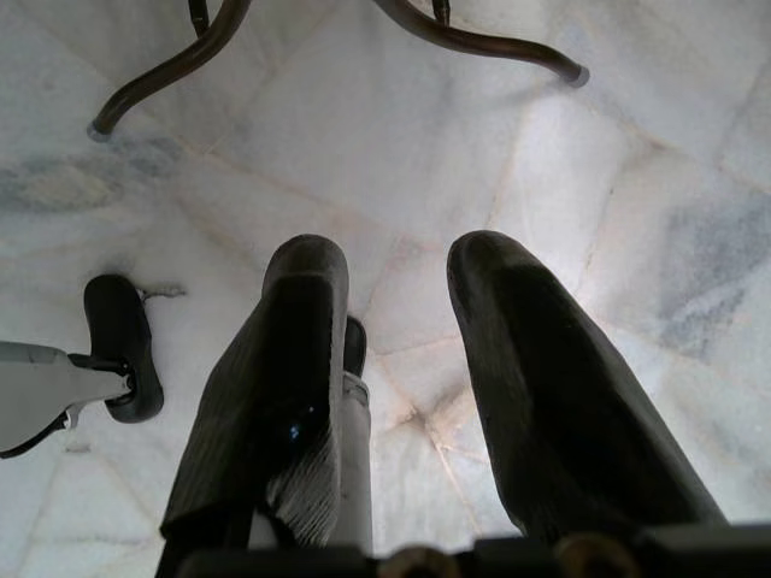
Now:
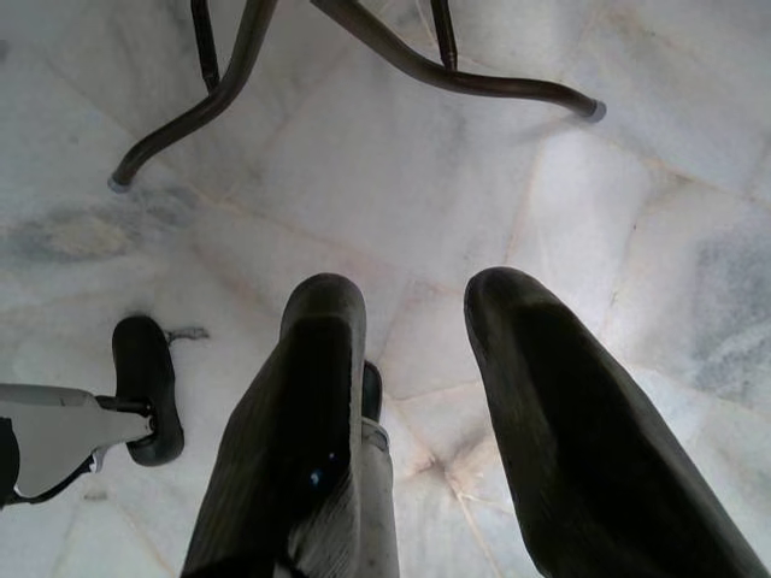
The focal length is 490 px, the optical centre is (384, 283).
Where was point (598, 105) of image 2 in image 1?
[582, 70]
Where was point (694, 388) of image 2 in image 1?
[659, 345]
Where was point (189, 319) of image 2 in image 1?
[171, 275]
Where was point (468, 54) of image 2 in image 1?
[458, 14]
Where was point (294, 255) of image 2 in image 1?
[280, 211]
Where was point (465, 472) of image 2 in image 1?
[444, 424]
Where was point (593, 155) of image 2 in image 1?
[575, 121]
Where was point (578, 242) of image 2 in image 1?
[558, 205]
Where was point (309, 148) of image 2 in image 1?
[296, 103]
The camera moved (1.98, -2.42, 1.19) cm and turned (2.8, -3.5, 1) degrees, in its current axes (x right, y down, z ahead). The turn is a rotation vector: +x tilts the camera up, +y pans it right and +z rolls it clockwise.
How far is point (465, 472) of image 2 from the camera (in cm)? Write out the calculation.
Same point in image 1: (444, 424)
Lens distortion: small
Without the rotation = (444, 424) rotated by (-2.8, 3.5, -1) degrees = (479, 450)
Parallax in y = 450 - 472 = -22 px
Pixels from centre = 450 - 283 = 167 px
Depth = (focal length * move down - pixels from centre * move ahead) / parallax = (490 * (-2.42) - 167 * 1.19) / (-22) = (-1185.8 - 198.73) / (-22) = -1384.53 / (-22) = 62.9 cm
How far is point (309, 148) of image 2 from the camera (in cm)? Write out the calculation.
Same point in image 1: (296, 103)
Lens distortion: small
Without the rotation = (296, 103) rotated by (-2.8, 3.5, -1) degrees = (325, 132)
Parallax in x = 325 - 309 = 16 px
Pixels from centre = 325 - 384 = -59 px
Depth = (focal length * move right - pixels from centre * move ahead) / parallax = (490 * 1.98 - (-59) * 1.19) / 16 = (970.2 - (-70.21)) / 16 = 1040.41 / 16 = 65.0 cm
